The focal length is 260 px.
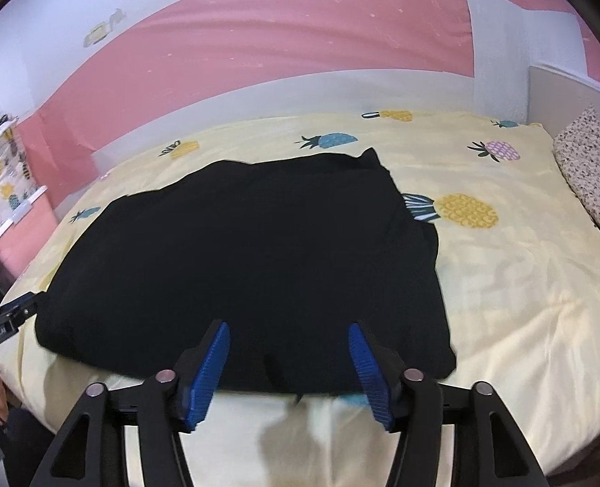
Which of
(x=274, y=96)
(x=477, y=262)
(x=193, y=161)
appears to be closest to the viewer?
(x=477, y=262)

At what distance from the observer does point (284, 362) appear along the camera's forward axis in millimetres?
154

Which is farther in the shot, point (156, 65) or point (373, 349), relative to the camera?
point (156, 65)

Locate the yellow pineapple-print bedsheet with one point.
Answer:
[516, 273]

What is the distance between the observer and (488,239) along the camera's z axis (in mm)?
241

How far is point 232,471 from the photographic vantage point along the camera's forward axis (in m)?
0.12

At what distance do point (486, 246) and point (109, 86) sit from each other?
4.190 feet

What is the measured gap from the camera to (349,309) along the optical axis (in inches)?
6.83

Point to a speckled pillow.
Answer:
[591, 165]

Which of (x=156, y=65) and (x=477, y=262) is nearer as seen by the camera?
(x=477, y=262)

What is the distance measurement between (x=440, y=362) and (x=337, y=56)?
0.95 metres

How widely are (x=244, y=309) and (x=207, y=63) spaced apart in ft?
3.06

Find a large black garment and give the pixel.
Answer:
(247, 256)

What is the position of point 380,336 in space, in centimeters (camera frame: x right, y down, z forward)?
(5.4, 6.0, 15.4)

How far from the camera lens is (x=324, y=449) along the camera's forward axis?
0.419 ft

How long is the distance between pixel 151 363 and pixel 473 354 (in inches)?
10.26

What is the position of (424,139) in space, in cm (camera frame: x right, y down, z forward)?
(30.5, -25.7, 53.4)

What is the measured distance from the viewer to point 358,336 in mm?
100

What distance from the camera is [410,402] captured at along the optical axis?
0.195ft

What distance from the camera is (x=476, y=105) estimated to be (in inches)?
30.62
